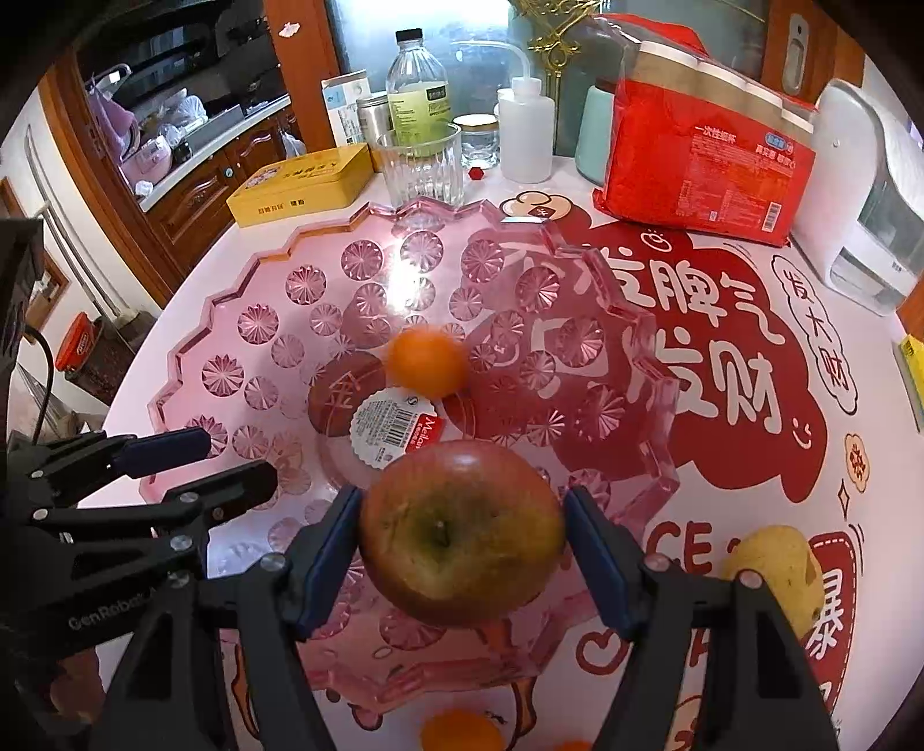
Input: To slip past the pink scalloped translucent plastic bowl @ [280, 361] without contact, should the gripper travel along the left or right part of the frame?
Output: right
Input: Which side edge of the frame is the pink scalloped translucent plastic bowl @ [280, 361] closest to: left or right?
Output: left
